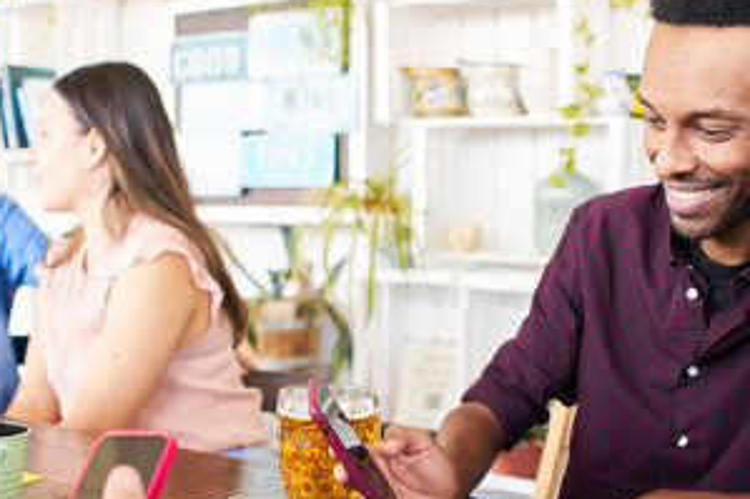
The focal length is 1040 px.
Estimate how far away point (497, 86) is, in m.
3.238
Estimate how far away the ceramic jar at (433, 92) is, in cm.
333.8
